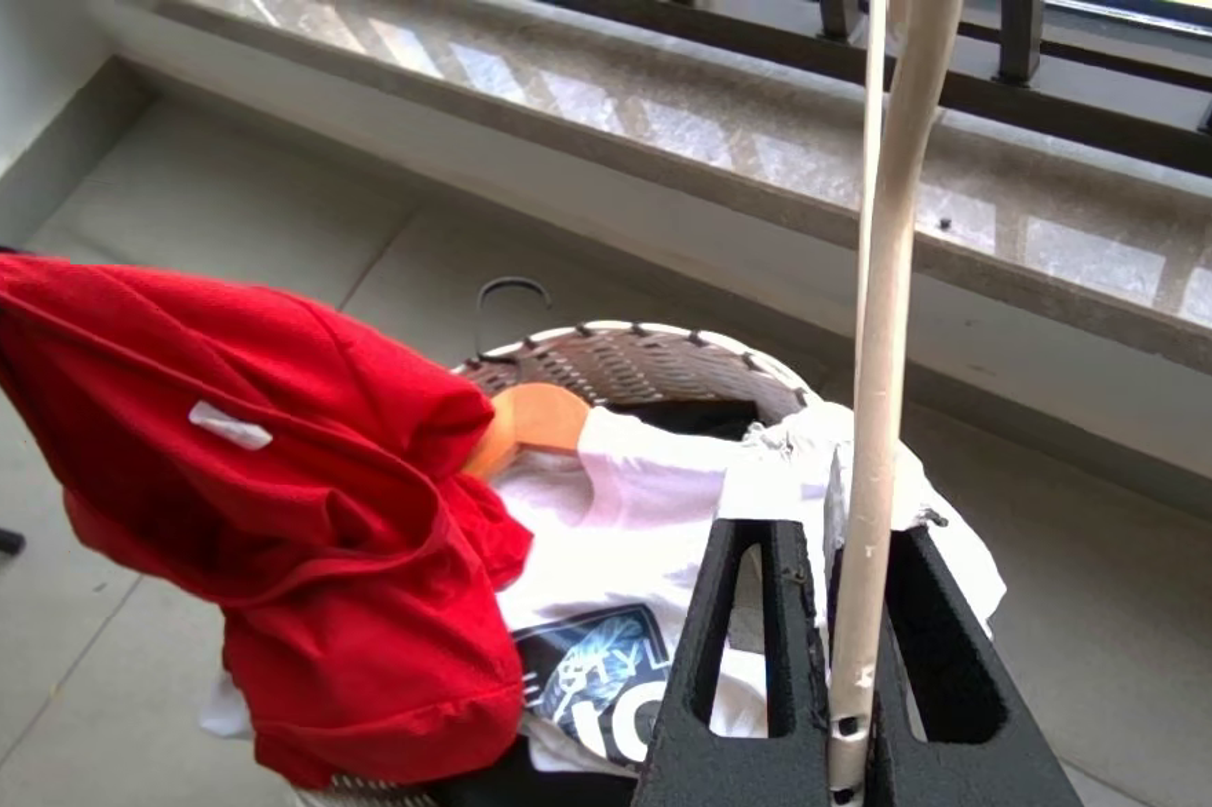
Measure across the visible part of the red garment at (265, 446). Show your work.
True span ≈ 27.2 cm
Edge pixels: (121, 266), (505, 747)
Span in the image = √((505 − 121)² + (747 − 266)²) = 615 px
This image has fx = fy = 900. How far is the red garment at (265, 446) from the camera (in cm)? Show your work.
Distance = focal length × true span ÷ span in the image = 900 × 27.2 ÷ 615 = 39.8 cm
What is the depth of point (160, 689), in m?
0.935
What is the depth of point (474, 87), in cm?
74.4
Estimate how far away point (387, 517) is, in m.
0.425
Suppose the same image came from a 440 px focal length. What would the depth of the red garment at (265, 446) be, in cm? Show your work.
Distance = focal length × true span ÷ span in the image = 440 × 27.2 ÷ 615 = 19.5 cm
